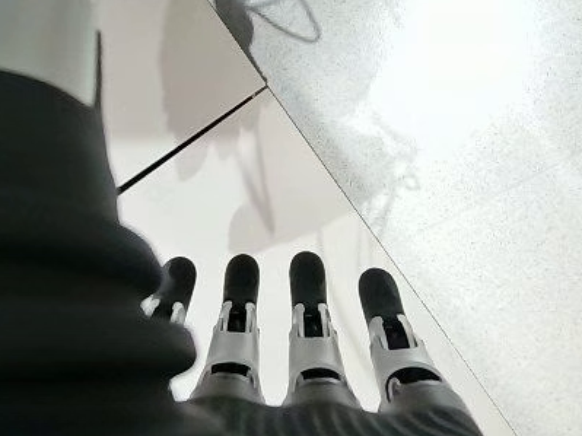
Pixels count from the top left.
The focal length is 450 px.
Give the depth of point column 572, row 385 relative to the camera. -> 26.5 in
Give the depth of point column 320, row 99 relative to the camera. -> 22.9 in
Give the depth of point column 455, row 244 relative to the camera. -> 24.7 in
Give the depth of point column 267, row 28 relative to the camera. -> 21.9 in
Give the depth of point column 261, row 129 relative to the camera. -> 16.5 in
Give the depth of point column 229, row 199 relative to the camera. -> 11.4 in
